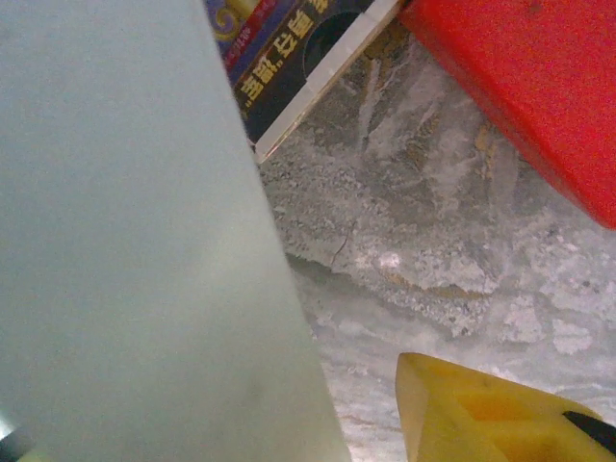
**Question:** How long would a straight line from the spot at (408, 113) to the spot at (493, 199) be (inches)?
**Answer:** 1.4 in

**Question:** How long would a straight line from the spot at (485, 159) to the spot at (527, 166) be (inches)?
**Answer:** 0.4 in

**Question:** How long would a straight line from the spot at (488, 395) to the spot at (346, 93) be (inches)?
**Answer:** 2.9 in

